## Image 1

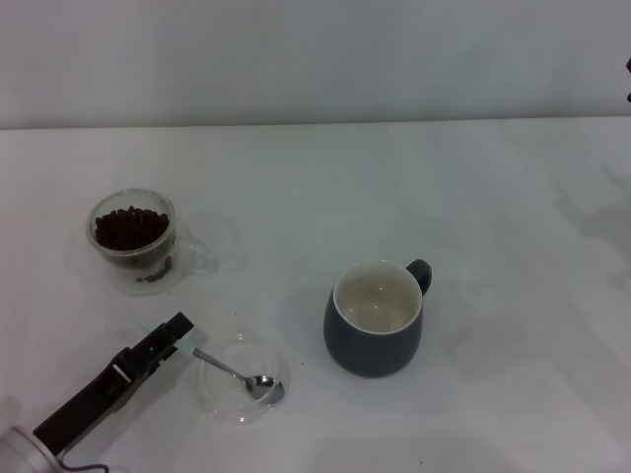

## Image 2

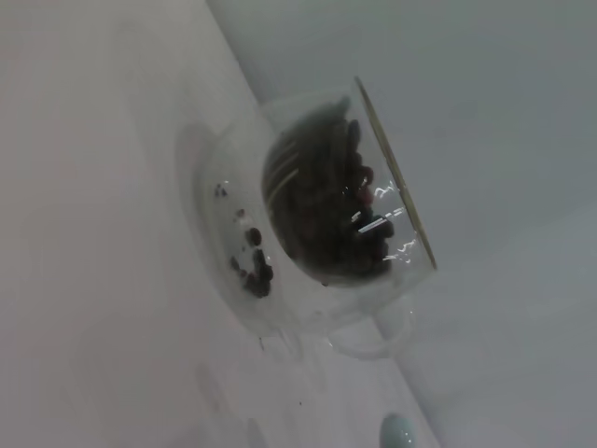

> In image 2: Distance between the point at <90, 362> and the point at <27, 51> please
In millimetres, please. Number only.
85
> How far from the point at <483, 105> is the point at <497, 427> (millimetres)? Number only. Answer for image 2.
447
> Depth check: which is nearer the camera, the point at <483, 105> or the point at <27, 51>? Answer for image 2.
point at <27, 51>
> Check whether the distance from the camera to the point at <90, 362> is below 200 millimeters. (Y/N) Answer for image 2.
Y.
